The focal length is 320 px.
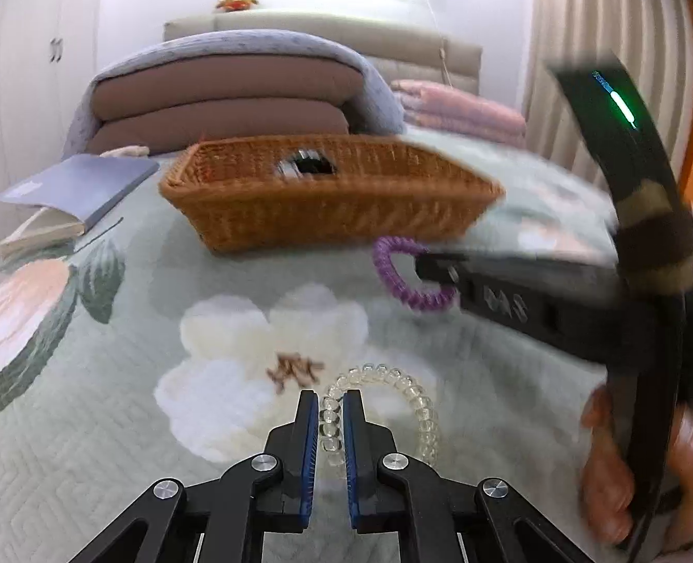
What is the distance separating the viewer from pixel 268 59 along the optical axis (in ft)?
1.905

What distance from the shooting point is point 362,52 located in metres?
1.481

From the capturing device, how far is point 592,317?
0.224 ft

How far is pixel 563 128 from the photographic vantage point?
1556mm

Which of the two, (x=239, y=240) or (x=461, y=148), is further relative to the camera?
(x=461, y=148)

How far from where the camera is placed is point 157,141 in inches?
22.17

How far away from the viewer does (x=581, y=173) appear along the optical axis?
1.507m

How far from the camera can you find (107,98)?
468 millimetres

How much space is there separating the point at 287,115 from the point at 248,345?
0.636 meters

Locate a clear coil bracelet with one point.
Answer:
(417, 403)

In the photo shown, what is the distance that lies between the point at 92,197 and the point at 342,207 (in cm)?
32.7

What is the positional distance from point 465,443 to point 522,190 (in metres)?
0.594

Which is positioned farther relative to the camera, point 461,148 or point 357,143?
point 461,148

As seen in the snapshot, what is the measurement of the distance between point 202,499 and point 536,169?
3.834 ft

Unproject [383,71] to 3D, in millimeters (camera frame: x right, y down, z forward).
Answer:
(221, -1221, 1557)

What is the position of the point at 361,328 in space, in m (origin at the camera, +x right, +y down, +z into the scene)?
(0.009, 0.028, 0.188)

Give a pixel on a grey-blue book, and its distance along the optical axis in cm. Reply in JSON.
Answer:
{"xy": [75, 185], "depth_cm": 30.2}

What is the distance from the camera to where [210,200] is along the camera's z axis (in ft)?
0.610

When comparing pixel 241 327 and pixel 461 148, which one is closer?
pixel 241 327
